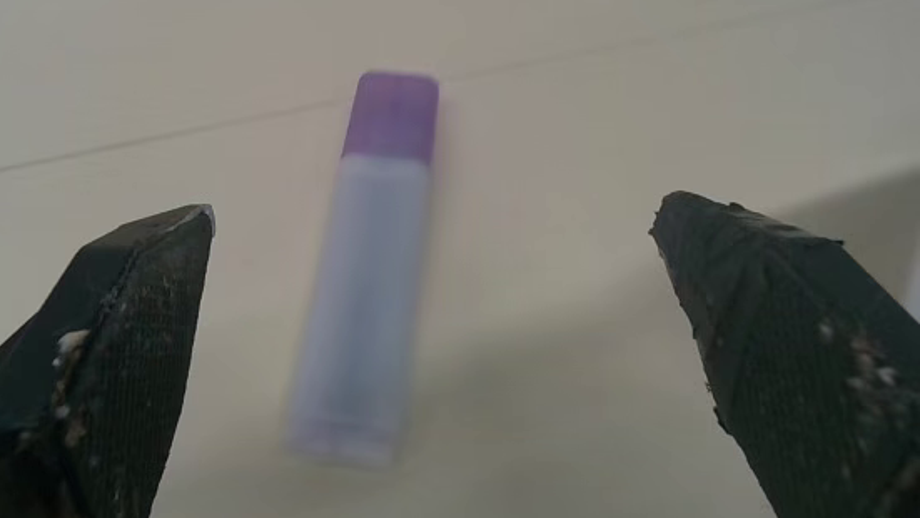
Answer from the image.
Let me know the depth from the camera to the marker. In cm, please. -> It's 18.5cm away.
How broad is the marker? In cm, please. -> About 2.9cm.
